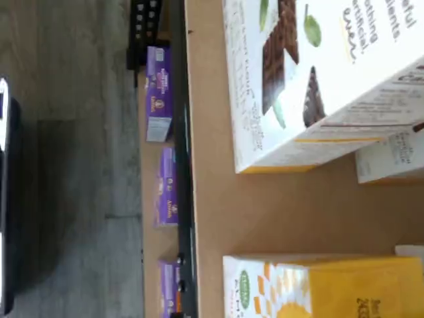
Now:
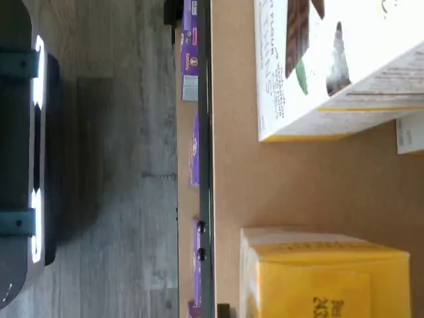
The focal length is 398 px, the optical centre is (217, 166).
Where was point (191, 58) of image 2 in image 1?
[156, 101]
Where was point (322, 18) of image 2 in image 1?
[297, 63]
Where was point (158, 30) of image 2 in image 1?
[120, 75]
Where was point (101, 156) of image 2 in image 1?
[62, 199]
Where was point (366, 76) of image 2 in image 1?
[338, 109]
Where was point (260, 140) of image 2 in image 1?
[237, 172]
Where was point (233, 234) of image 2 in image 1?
[215, 264]
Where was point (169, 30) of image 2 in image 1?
[132, 75]
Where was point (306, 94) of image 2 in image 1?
[284, 128]
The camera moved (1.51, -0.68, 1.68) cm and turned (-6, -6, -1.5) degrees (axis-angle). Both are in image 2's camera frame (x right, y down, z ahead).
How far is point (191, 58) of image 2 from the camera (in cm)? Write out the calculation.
Same point in image 1: (156, 101)
Lens distortion: small
Without the rotation = (156, 101) rotated by (6, 6, 1.5) degrees = (200, 57)
Parallax in x = 200 − 191 = 9 px, too small to triangulate
Estimated depth ≈ 71.7 cm
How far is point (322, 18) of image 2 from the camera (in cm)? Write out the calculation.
Same point in image 1: (297, 63)
Lens distortion: small
Without the rotation = (297, 63) rotated by (6, 6, 1.5) degrees = (348, 16)
Parallax in x = 348 − 322 = 26 px
Pixels from centre = 348 − 217 = 131 px
Depth = (focal length × move right − pixels from centre × move ahead) / parallax = (398 × 1.51 − 131 × 1.68) / 26 = (600.98 − 220.08) / 26 = 380.9 / 26 = 14.6 cm
